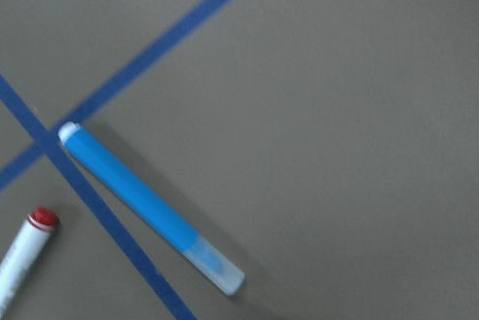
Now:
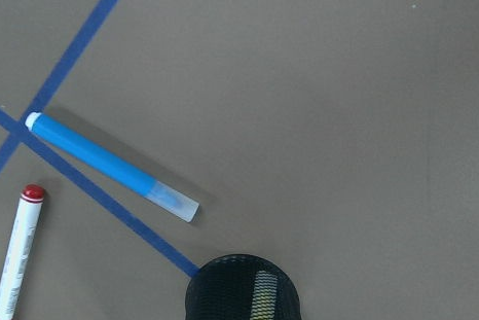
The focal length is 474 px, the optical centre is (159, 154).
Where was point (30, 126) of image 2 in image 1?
[63, 138]
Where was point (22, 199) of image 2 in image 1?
[27, 221]
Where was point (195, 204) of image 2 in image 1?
[241, 274]
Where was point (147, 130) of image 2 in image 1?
[201, 174]
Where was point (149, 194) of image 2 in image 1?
[187, 251]
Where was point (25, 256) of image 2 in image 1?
[10, 293]
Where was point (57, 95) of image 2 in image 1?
[105, 109]
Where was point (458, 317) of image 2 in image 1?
out of view
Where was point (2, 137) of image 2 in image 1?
[24, 144]
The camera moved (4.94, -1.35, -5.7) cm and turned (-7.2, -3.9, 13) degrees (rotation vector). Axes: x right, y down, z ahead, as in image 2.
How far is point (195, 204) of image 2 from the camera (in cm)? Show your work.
Same point in image 1: (241, 274)
Lens distortion: small
Without the rotation = (241, 274) rotated by (7.2, 3.9, -13) degrees = (291, 189)
Shift in x = 291 - 195 = 96 px
Pixels from centre = 291 - 159 = 132 px
Depth = (focal length * move right - pixels from centre * move ahead) / shift = (474 * 4.94 - 132 * (-5.7)) / 96 = (2341.56 - (-752.4)) / 96 = 3093.96 / 96 = 32.2 cm
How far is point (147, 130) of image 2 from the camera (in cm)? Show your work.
Same point in image 1: (201, 174)
Lens distortion: small
Without the rotation = (201, 174) rotated by (7.2, 3.9, -13) degrees = (230, 101)
Shift in x = 230 - 147 = 83 px
Pixels from centre = 230 - 159 = 71 px
Depth = (focal length * move right - pixels from centre * move ahead) / shift = (474 * 4.94 - 71 * (-5.7)) / 83 = (2341.56 - (-404.7)) / 83 = 2746.26 / 83 = 33.1 cm
